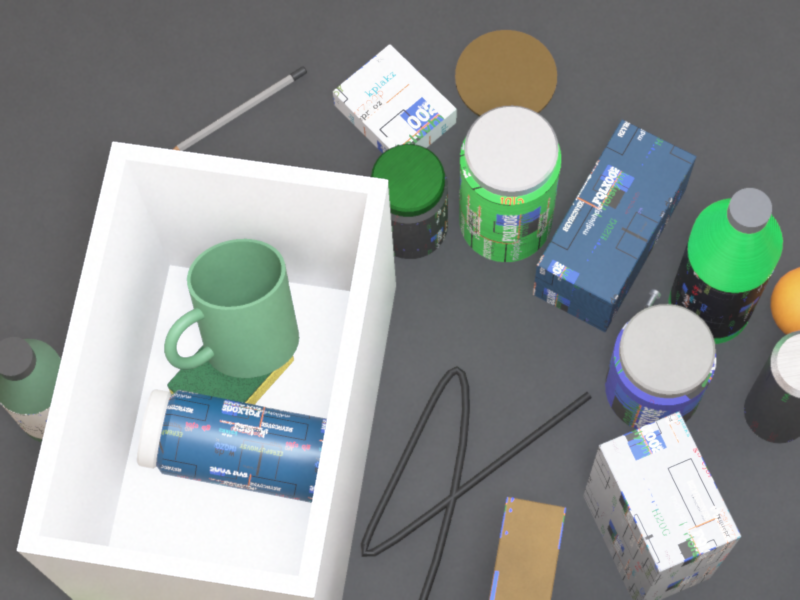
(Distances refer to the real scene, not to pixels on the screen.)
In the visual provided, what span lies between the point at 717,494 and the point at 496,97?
43.7 centimetres

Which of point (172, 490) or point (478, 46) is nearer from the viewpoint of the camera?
point (172, 490)

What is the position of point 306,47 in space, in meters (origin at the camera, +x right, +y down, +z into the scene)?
(-0.081, -0.219, 1.544)

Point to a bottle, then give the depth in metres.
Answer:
(28,382), 1.319 metres

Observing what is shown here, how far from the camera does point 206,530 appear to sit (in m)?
1.401

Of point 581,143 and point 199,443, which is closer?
point 199,443

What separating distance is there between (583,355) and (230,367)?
290mm

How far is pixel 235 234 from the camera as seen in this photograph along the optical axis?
1.382 m

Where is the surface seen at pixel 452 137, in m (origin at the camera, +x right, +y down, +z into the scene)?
(0.045, -0.138, 1.512)

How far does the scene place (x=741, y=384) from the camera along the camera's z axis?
143.3cm

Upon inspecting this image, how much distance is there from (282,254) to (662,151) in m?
0.315

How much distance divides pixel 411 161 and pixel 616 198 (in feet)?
0.547

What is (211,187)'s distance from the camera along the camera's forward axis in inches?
51.06

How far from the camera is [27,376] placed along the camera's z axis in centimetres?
131.2

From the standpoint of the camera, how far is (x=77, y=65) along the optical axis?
1544 millimetres

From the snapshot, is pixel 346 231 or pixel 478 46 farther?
pixel 478 46

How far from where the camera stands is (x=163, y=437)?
1.331 meters

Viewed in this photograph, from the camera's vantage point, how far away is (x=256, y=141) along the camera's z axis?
1515mm
